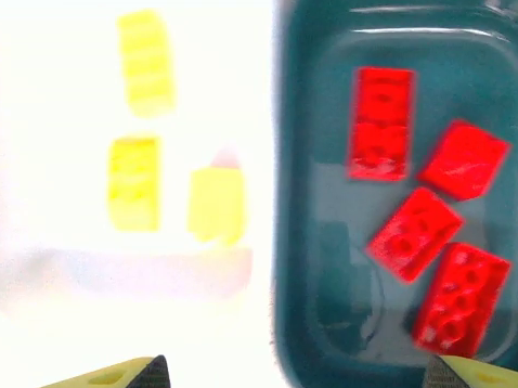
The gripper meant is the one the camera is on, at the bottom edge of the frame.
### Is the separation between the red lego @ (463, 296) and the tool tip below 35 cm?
yes

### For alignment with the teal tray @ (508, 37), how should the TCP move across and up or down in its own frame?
right by 13.3 cm; up by 5.9 cm

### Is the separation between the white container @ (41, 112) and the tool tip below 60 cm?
yes

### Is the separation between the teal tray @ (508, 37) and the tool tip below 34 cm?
yes

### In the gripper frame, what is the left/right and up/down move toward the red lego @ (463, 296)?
right by 9.7 cm; down by 7.4 cm

